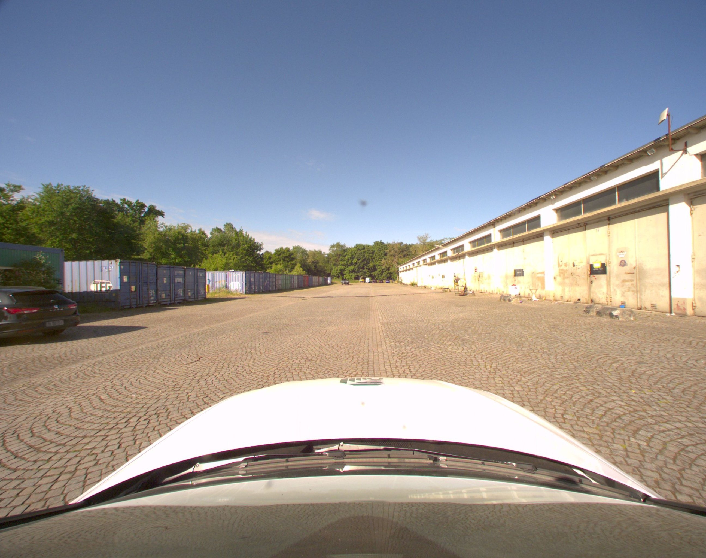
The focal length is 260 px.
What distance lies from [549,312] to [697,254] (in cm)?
409

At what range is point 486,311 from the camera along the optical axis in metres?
11.0

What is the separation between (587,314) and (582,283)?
431 cm

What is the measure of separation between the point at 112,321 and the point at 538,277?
21.1 metres

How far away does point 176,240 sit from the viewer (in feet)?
155

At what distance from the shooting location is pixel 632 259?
32.4ft

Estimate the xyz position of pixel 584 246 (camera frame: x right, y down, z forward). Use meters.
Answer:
(10.34, -1.38, 12.06)

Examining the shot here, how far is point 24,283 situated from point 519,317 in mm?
18322

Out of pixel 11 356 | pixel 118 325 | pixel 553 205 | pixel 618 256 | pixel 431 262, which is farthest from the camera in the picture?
pixel 431 262

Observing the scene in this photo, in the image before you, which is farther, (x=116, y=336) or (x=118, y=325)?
(x=118, y=325)

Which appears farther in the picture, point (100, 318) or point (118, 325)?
point (100, 318)

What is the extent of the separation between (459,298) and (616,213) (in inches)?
367

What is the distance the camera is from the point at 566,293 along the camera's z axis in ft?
43.5

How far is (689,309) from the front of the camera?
26.6 ft

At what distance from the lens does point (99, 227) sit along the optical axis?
32.1 meters

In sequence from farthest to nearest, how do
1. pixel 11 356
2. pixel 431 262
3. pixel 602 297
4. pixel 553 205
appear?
1. pixel 431 262
2. pixel 553 205
3. pixel 602 297
4. pixel 11 356

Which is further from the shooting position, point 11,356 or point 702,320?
point 702,320

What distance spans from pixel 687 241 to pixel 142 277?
78.6 ft

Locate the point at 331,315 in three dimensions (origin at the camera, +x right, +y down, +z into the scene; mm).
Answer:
(-1173, 1655, 11590)

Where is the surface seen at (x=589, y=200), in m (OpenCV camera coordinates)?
(10.37, -3.42, 11.86)

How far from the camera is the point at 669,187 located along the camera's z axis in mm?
8262

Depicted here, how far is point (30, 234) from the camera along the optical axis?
1084 inches

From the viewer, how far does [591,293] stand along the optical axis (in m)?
11.8
